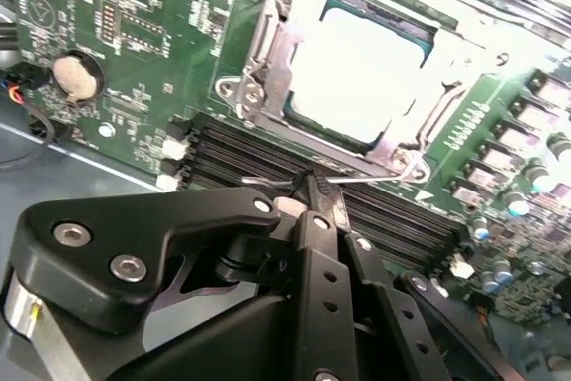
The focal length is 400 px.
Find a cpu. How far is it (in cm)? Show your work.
Position in the image: (359, 75)
Opposite edges: (299, 52), (409, 101)
Size in pixels = sqrt((409 - 299)**2 + (101 - 52)**2) = 120 px
True size ~ 4.7 cm
Depth = focal length * true size / size in pixels = 400 * 4.7 / 120 = 15.7 cm
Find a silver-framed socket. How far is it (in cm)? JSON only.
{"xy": [260, 50], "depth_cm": 15.5}
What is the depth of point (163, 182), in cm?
19.1
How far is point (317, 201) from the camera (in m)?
0.142
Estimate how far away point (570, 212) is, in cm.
18.1
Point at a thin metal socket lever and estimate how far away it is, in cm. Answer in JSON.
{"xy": [369, 178], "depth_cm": 18.4}
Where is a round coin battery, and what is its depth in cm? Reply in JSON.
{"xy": [76, 75], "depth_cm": 17.6}
